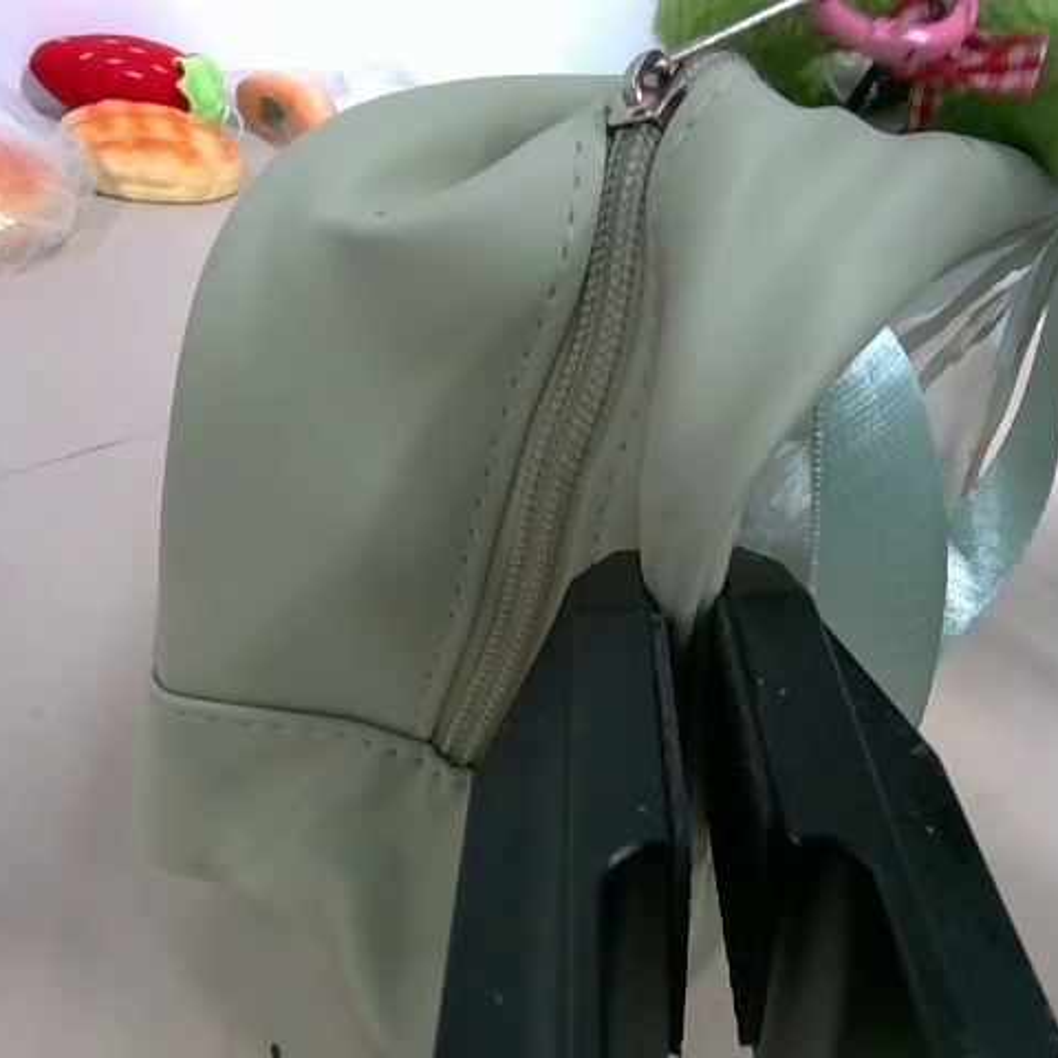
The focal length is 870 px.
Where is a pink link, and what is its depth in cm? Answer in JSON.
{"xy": [902, 45], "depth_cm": 10.3}
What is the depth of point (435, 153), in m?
0.110
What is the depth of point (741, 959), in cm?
6.9
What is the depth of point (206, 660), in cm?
12.2
